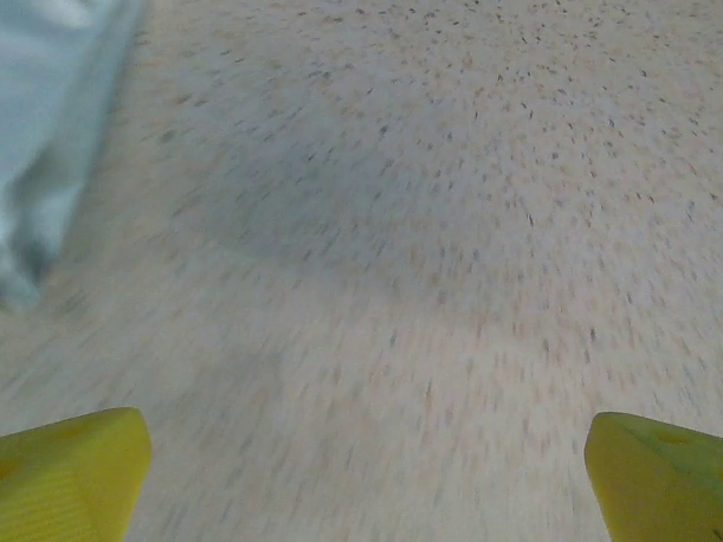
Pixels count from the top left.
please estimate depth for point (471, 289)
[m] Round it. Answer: about 0.21 metres
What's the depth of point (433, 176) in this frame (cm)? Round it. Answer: about 22 centimetres
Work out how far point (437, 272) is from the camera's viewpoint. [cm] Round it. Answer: about 21 centimetres
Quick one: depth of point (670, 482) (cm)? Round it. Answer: about 7 centimetres
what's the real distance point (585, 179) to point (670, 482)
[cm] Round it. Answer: about 20 centimetres
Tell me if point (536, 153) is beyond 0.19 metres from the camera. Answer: yep
